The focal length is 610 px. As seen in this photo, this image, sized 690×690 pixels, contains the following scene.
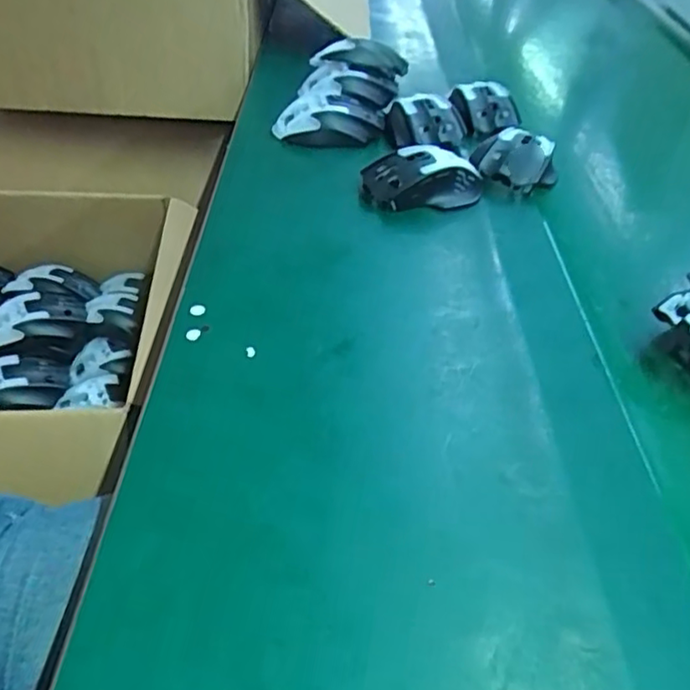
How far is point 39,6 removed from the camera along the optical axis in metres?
0.756

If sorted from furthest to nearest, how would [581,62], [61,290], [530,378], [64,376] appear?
1. [581,62]
2. [61,290]
3. [64,376]
4. [530,378]

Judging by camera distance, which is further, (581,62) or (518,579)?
(581,62)

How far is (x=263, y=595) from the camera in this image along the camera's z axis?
0.293 metres

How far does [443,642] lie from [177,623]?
123mm

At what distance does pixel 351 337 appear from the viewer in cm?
42.7

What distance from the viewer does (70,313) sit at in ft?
2.365

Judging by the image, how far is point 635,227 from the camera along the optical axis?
3.306 ft

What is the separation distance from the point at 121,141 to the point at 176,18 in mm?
183

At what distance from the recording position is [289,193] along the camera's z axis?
22.85 inches

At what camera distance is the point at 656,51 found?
3.132 ft

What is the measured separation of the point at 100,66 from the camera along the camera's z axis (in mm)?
779

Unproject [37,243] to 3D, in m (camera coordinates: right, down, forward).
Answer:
(-0.410, -0.135, 0.813)

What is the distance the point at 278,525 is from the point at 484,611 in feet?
0.364

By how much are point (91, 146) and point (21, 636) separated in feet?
2.211

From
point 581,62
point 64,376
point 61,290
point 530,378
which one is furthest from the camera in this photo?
point 581,62

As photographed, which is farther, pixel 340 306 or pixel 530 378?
pixel 340 306

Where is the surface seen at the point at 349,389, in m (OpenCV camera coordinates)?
(0.003, 0.029, 0.395)

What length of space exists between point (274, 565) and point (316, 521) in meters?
0.033

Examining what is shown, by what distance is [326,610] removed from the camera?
0.289m

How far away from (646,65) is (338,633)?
1024mm

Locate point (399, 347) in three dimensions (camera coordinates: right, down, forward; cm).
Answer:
(3.8, 0.2, 42.0)

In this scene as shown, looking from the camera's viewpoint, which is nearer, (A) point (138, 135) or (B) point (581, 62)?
(A) point (138, 135)
